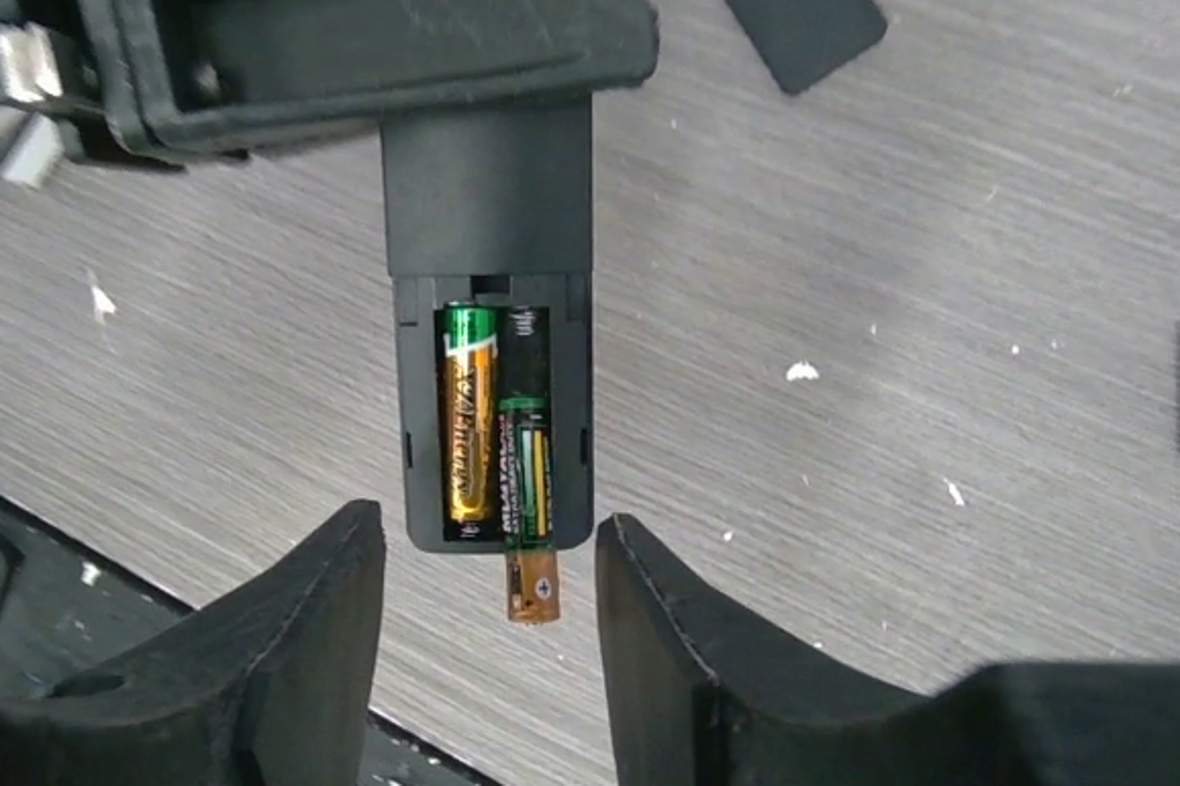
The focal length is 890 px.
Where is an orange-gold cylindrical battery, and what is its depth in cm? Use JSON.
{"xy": [472, 337], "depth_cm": 16.4}
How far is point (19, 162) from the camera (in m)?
0.351
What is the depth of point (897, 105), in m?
0.291
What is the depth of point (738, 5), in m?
0.298
